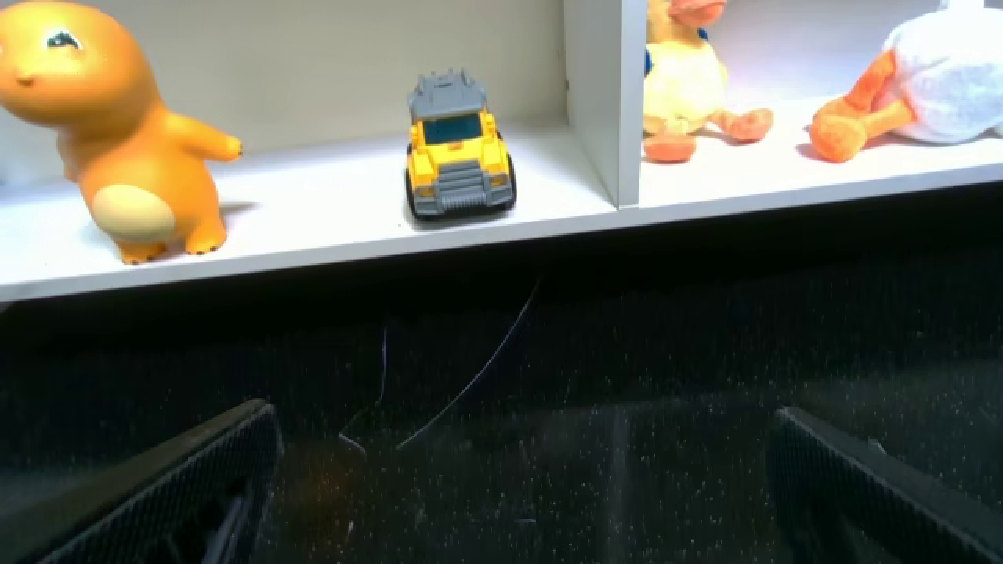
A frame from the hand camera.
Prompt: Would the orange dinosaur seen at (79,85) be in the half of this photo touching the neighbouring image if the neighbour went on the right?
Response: No.

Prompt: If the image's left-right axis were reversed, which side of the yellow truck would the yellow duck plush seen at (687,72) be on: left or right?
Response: Left.

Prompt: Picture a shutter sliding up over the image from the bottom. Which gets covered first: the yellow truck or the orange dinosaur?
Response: The yellow truck.

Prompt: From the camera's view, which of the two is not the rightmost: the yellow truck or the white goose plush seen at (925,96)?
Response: The yellow truck.

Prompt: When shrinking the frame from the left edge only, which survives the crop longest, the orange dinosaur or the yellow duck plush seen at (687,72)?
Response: The yellow duck plush.

